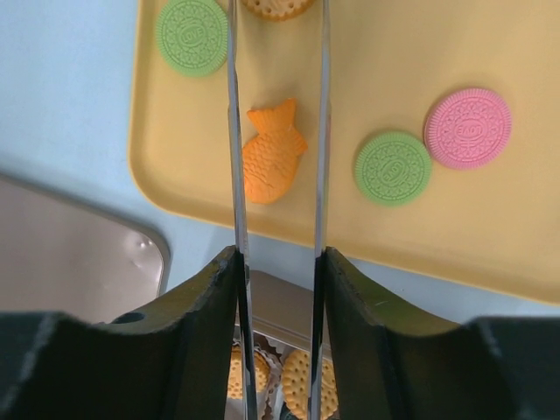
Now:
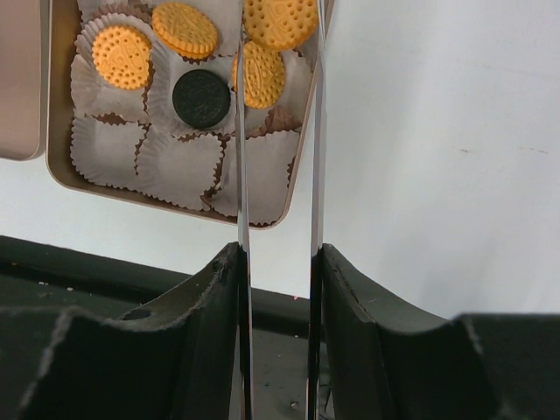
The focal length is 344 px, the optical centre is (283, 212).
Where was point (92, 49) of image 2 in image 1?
hidden
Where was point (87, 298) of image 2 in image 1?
out of view
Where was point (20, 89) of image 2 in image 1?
hidden
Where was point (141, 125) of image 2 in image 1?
out of view
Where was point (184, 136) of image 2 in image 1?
out of view
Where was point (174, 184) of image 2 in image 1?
out of view
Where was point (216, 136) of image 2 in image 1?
out of view
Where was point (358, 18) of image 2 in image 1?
hidden
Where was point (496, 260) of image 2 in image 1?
out of view
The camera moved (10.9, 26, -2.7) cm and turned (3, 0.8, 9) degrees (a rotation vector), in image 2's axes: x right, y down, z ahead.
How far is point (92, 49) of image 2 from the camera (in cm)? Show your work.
In image 1: hidden, so can't triangulate
Estimated depth ≈ 26.6 cm
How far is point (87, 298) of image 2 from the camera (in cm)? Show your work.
In image 1: out of view, so can't triangulate
Estimated depth ≈ 34.2 cm
